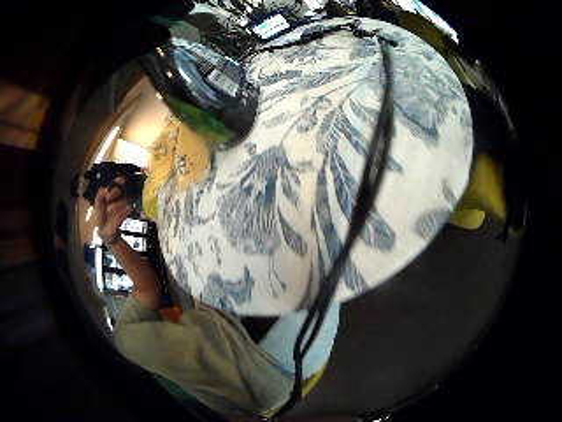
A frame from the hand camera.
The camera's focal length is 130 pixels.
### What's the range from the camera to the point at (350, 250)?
6.6 centimeters

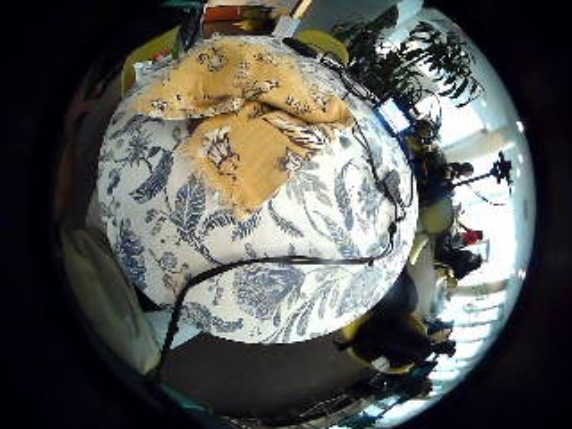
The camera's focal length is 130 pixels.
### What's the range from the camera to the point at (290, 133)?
12.6 centimeters

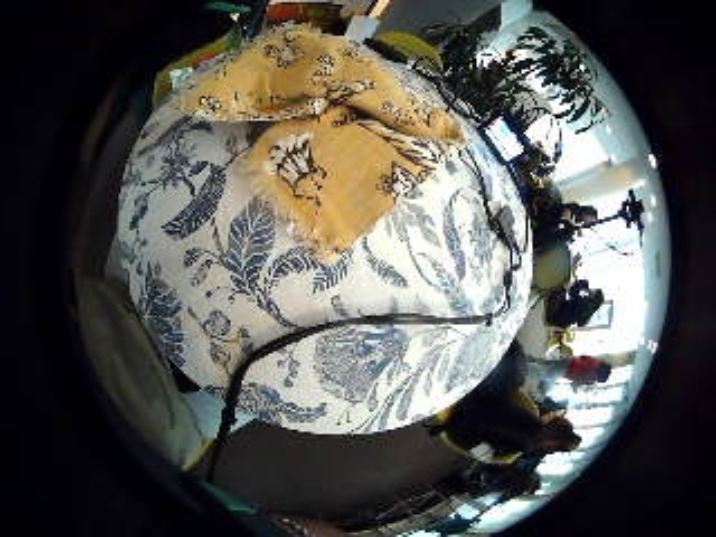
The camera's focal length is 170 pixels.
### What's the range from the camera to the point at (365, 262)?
14.5 centimeters

